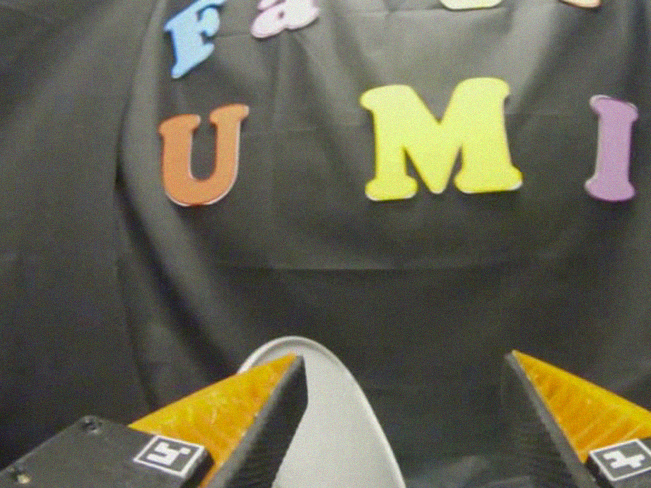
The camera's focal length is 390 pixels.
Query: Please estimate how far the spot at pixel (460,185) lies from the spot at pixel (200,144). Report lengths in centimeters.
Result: 79.0 cm.
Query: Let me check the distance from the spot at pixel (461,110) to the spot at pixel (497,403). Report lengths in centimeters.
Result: 91.8 cm.
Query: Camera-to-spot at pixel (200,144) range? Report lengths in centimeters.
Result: 114.8 cm.
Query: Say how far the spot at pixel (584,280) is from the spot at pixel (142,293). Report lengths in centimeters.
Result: 131.2 cm.
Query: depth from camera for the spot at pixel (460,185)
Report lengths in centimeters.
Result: 90.4 cm.
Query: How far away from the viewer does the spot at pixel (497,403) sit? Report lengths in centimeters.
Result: 92.4 cm.
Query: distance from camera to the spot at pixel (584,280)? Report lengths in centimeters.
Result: 82.0 cm.
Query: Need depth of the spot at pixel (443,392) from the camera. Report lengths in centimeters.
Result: 97.3 cm.
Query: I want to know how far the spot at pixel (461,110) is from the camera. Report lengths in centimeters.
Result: 88.4 cm.
